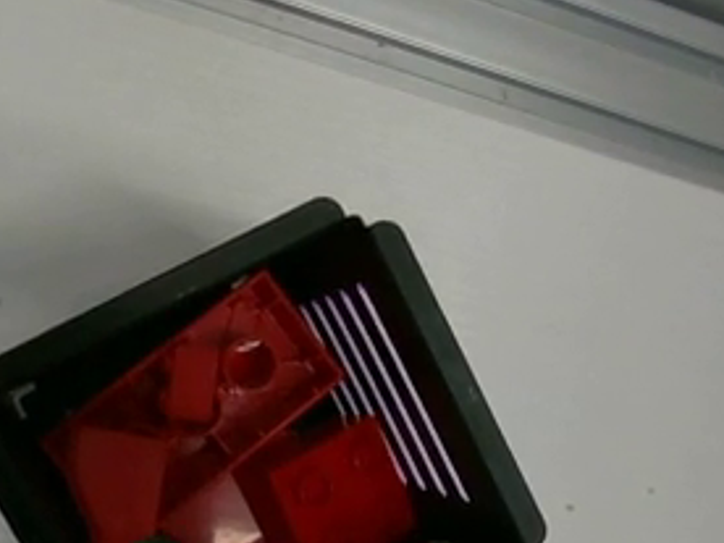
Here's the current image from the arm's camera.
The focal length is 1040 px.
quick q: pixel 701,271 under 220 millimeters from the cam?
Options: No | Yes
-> No
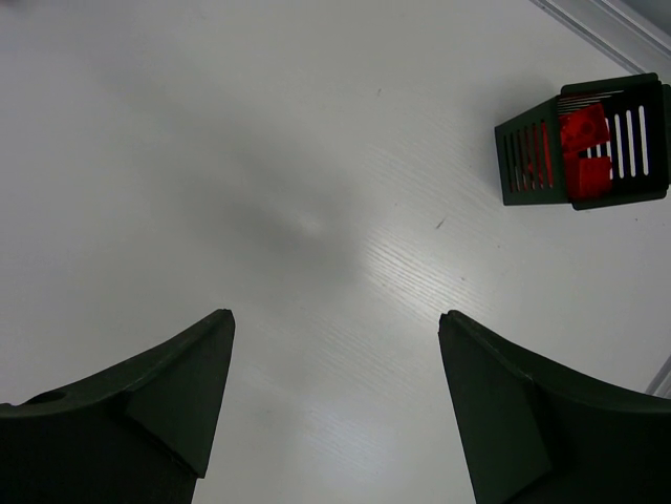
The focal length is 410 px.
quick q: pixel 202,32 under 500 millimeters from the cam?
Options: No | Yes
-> Yes
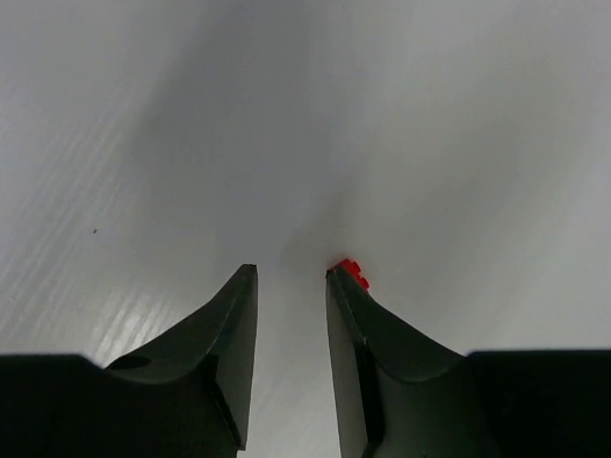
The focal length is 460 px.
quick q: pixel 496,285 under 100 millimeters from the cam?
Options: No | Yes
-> No
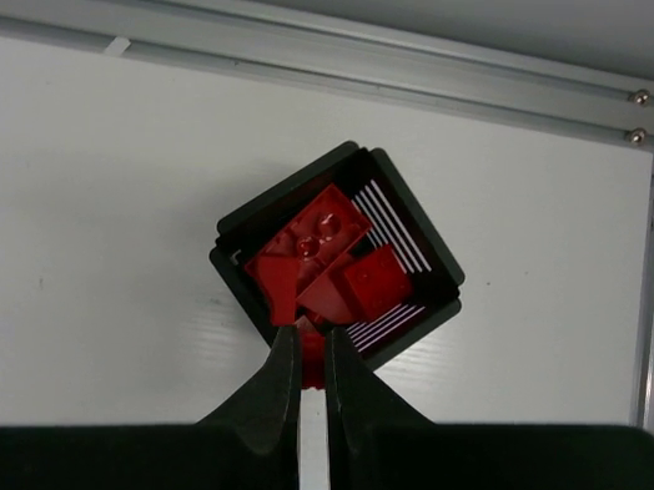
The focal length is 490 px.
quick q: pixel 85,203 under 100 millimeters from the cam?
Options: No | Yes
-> No
